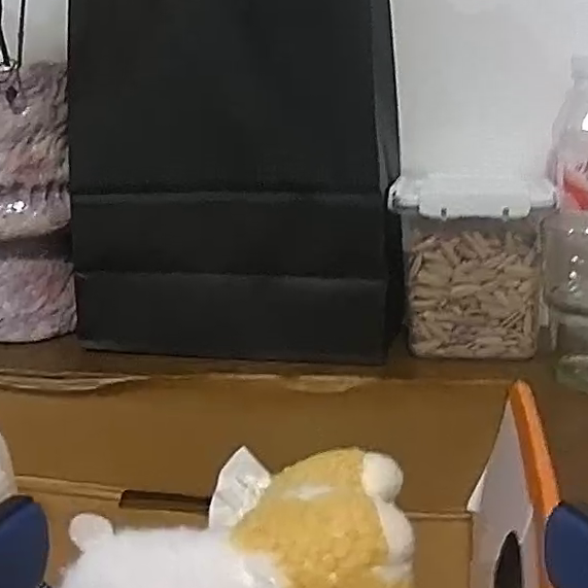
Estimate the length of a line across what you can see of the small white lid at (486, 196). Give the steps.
Physical span ≈ 11.8 cm
Endpoints: (389, 195), (554, 198)
Span in pixels = √((554 − 389)² + (198 − 195)²) = 165 px
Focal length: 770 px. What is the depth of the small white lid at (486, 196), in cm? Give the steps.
Distance = focal length × physical span / span in pixels = 770 × 11.8 / 165 = 55.1 cm
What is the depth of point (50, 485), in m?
0.389
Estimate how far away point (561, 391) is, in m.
0.495
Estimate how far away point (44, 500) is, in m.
0.378
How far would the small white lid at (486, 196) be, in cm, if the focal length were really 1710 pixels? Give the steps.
Distance = focal length × physical span / span in pixels = 1710 × 11.8 / 165 = 122.3 cm
